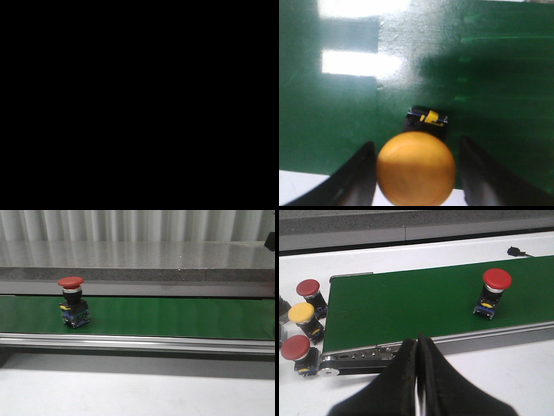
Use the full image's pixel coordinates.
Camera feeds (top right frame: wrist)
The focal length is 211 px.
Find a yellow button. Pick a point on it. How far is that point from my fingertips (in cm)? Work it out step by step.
Where the fingertips would meet: pixel (420, 156), depth ≈ 11.7 cm
Yellow button: pixel (415, 168), depth ≈ 10.3 cm
Forward = object depth − fingertip depth = 10.3 − 11.7 = -1.4 cm
Right of the fingertips ≈ -0.3 cm
Down from the fingertips ≈ 0.2 cm
Distance = √(forward² + right² + down²) = √((-1.4)² + (-0.3)² + 0.2²) = 1.4 cm
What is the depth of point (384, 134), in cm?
17.4
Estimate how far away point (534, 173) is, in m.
0.167
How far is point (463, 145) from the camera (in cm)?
10.2
